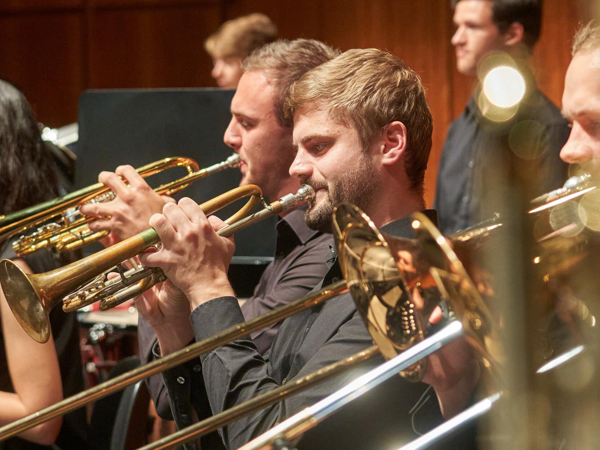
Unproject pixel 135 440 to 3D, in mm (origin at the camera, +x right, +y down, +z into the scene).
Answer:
(-448, 587, 4232)

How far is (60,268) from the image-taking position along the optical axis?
342cm

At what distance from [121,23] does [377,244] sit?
29.5ft

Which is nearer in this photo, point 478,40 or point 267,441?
point 267,441

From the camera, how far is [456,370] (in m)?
2.32

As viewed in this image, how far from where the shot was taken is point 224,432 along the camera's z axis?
3082 millimetres

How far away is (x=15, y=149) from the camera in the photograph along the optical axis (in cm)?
491

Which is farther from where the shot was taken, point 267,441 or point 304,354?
point 304,354

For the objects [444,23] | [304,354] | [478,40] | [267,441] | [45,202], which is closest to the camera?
[267,441]

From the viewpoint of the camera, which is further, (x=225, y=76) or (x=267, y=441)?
(x=225, y=76)

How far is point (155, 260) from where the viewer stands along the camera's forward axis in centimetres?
318

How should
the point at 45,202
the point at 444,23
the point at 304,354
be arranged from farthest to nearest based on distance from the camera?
the point at 444,23, the point at 45,202, the point at 304,354

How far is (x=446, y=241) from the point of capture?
74.5 inches

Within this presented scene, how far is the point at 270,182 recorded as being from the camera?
14.8 feet

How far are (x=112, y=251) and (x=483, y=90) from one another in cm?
241

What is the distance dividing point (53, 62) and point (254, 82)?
7.03 m

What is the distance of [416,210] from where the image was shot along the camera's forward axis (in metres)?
3.60

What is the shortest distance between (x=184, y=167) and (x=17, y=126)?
2.26 feet

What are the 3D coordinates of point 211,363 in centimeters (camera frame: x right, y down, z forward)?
(-18, 28, 312)

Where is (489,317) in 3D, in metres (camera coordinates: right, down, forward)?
(0.17, 0.08, 1.40)

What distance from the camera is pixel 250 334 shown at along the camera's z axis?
3.70 m

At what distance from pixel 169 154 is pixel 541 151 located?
16.5 ft

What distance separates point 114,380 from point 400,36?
6.61 meters
